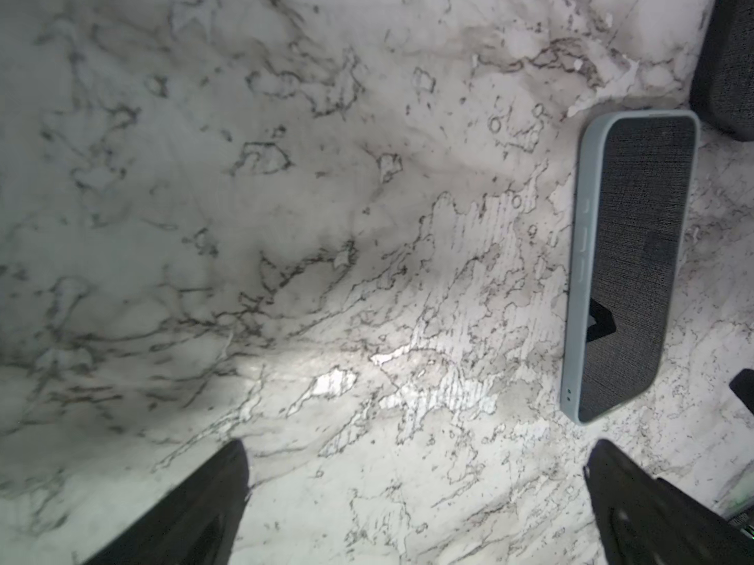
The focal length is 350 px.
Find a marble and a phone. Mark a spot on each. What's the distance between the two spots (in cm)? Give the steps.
Marble: pixel (241, 158), depth ~ 9.8 cm
Phone: pixel (636, 147), depth ~ 15.6 cm
Difference in the image plane ~ 15.1 cm
Depth difference = 15.6 - 9.8 = 5.8 cm
Total distance = sqrt(difference in the image plane**2 + depth difference**2) = sqrt(15.1**2 + 5.8**2) = 16.2 cm
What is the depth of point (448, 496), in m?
0.168
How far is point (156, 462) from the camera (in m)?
0.105
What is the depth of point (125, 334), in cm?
9.5
